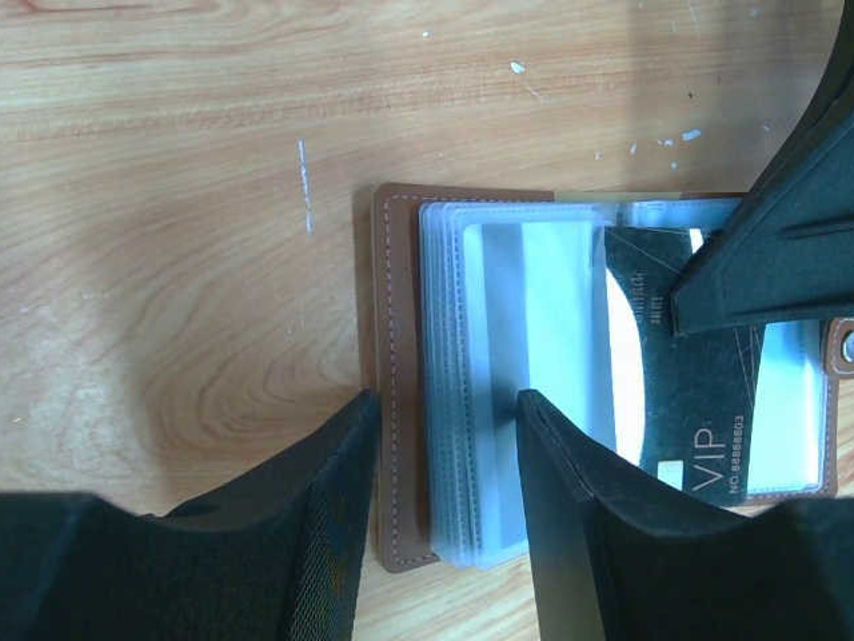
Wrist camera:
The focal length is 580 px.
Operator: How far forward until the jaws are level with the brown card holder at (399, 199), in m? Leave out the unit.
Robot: 0.04
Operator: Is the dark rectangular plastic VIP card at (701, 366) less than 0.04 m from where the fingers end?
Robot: no
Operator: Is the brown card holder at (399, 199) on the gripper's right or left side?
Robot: left
